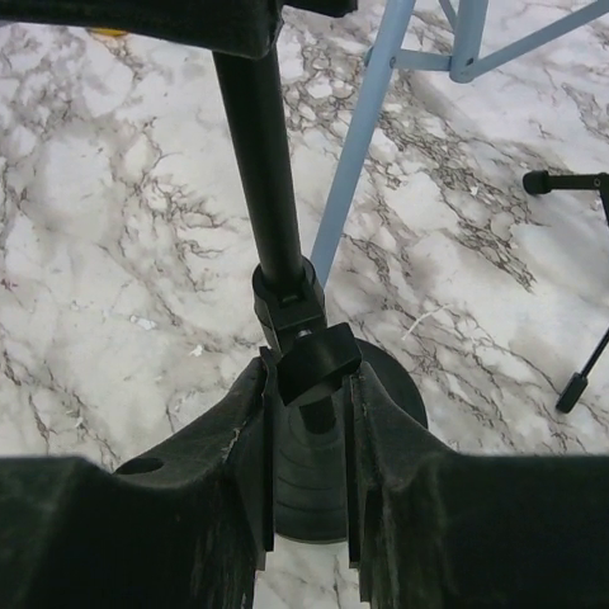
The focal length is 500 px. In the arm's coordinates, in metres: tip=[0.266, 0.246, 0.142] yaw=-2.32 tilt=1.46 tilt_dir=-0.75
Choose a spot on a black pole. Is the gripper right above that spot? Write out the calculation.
Black pole: at (250, 83)
Spot straight below the gripper: (318, 373)
Offset right in the image ≈ -0.006 m
Offset up in the image ≈ 0.016 m
Image right, in the arm's axes = (cos(yaw), sin(yaw)) = (cos(-2.32), sin(-2.32)) = (-0.681, -0.732)
Image up, in the arm's axes = (-sin(yaw), cos(yaw)) = (0.732, -0.681)
Move = offset right × image right + offset up × image up = -0.006 × (-0.681, -0.732) + 0.016 × (0.732, -0.681) = (0.016, -0.007) m
Target = tip + move = (0.266, 0.246) + (0.016, -0.007) = (0.282, 0.239) m
Length of the move = √(0.016² + (-0.007)²) = 0.017 m
Lined up (within 0.02 m)? 0.017 < 0.02, so yes
